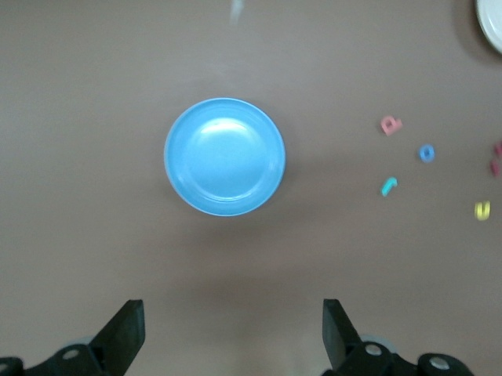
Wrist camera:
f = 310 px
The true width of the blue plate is 0.20 m.
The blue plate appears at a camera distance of 0.52 m.
